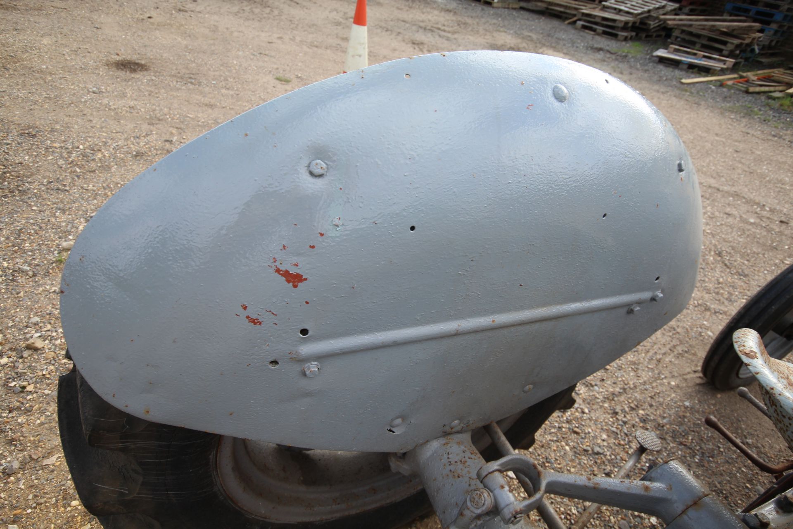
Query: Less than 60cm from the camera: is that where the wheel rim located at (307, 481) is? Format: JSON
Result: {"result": false}
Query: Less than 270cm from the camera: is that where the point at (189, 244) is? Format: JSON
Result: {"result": true}
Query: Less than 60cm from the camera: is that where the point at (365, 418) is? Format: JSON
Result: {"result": false}
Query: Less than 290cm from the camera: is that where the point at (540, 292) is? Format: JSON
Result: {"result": true}
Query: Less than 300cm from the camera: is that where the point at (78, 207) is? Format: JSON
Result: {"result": true}
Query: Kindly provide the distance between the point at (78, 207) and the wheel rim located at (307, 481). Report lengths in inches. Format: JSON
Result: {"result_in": 48.1}
